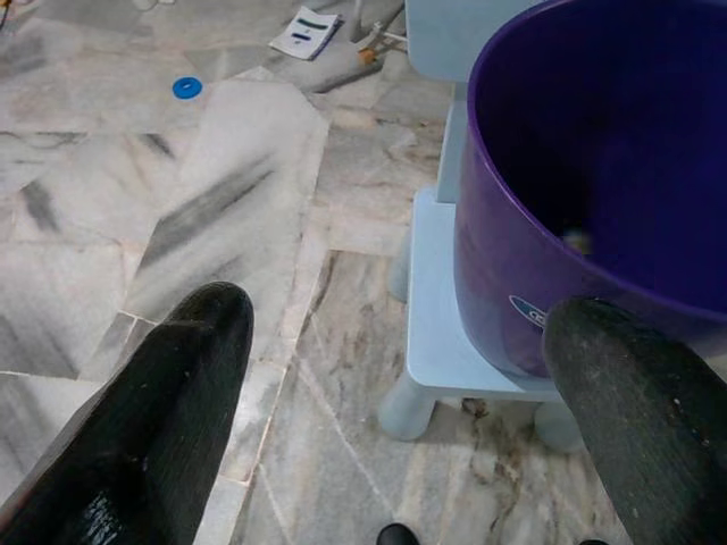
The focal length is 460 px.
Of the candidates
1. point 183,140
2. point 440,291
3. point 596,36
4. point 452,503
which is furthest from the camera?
point 183,140

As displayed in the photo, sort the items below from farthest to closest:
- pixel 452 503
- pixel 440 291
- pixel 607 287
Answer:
pixel 452 503, pixel 440 291, pixel 607 287

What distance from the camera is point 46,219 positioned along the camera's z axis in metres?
1.001

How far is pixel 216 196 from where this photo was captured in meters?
1.014

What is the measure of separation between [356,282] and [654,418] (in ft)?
2.755

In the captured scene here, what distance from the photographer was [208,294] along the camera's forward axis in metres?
0.093

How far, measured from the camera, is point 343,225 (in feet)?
3.175

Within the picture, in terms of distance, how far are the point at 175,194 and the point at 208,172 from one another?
0.090 m

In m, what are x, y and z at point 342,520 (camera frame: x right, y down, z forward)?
(-0.034, 0.383, 0.707)

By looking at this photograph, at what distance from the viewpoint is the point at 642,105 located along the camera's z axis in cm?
40.7

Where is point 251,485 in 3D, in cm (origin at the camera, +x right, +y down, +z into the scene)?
(-18.0, 34.1, 73.3)

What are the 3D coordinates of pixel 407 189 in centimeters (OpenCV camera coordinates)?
(9.2, -18.1, 100.8)

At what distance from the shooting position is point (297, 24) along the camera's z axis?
1.287 m

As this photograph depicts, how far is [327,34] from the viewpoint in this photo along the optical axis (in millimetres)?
1258

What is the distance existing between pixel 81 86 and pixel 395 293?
39.66 inches

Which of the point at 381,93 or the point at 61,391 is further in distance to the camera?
the point at 381,93

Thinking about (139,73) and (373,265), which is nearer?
(373,265)

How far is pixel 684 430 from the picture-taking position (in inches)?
2.39

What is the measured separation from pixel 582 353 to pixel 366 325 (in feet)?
2.552

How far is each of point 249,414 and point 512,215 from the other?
659 mm

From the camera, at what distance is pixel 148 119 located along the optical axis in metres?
1.134

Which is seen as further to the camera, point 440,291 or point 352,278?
point 352,278

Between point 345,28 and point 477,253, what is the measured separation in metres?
1.160
